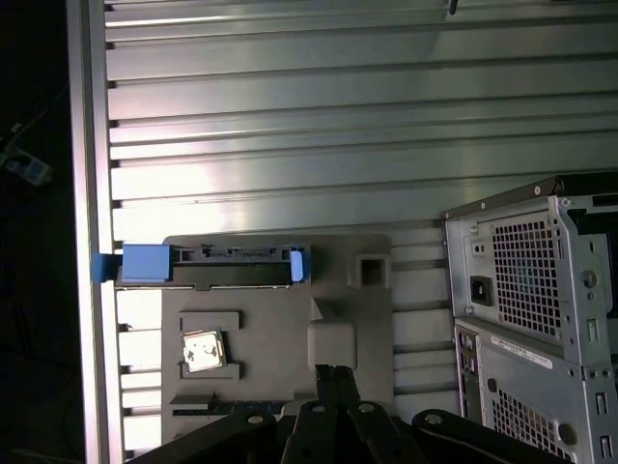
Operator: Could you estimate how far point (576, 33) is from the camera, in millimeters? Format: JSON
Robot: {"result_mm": 387}
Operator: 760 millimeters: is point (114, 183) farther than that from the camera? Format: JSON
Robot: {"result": false}
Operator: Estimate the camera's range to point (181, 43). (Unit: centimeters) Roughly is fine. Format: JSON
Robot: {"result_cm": 38}
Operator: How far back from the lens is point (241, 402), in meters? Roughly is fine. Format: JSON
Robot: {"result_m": 0.35}
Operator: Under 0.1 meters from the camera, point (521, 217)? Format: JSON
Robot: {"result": false}
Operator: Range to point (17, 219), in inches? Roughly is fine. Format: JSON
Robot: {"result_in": 45}
